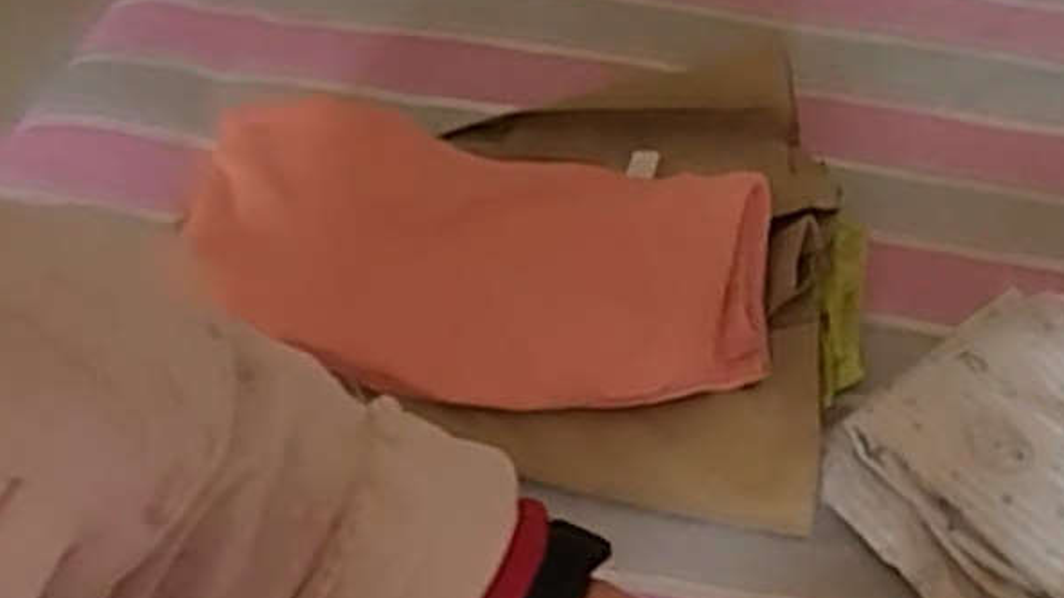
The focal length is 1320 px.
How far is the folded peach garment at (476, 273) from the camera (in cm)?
67.2
